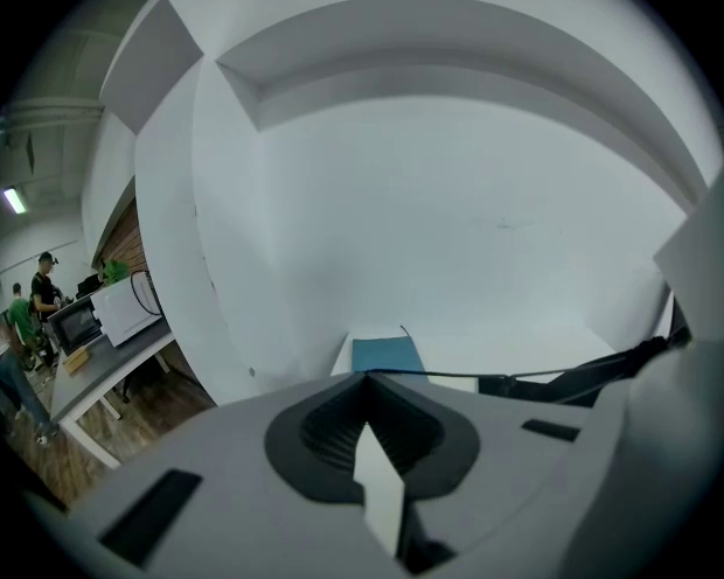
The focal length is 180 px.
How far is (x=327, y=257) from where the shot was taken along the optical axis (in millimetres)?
400

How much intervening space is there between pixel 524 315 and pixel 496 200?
0.981ft

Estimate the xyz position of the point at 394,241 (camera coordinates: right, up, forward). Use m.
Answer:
(0.067, 0.101, 0.357)

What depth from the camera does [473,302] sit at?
373 mm

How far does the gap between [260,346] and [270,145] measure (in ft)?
1.56

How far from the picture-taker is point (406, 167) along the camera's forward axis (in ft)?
0.96

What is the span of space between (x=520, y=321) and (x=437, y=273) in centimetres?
27.4

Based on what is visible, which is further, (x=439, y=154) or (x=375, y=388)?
(x=439, y=154)

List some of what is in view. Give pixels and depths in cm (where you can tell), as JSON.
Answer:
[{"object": "book", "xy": [385, 354], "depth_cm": 37.4}, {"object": "bag", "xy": [584, 374]}]

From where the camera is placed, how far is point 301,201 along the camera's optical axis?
1.172 feet

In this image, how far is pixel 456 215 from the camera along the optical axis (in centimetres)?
31.0

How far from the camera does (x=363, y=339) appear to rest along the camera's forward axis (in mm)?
442

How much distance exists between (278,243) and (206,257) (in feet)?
0.58

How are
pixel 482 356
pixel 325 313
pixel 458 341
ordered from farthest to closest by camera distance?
pixel 325 313, pixel 458 341, pixel 482 356

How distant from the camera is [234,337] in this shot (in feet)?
1.04

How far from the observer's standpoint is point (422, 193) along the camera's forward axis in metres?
0.31

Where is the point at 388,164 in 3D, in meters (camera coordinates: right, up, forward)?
(0.051, 0.243, 0.295)

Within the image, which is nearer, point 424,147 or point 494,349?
point 424,147
